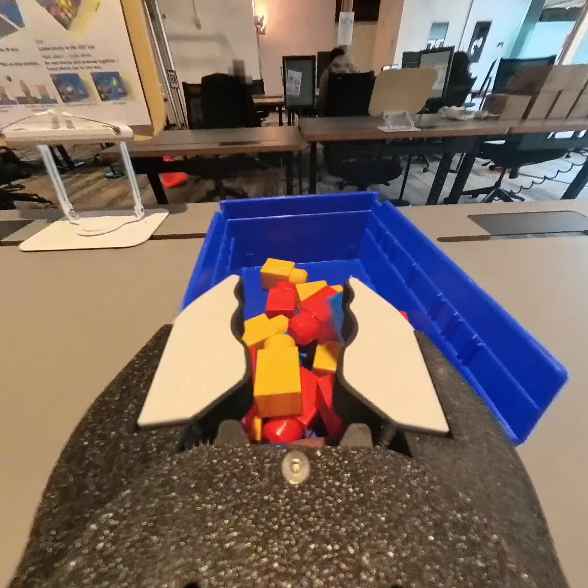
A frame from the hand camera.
Give an estimate of the distance between the surface at 491,416 and the surface at 516,341.

0.126 m

Find the distance between the surface at 380,175 and the camera.

1.918 m

I need to know which is nearer the camera, the surface at 387,90 or the surface at 491,416.

the surface at 491,416

The surface at 307,416 from the surface at 291,314, distance?

0.112 m

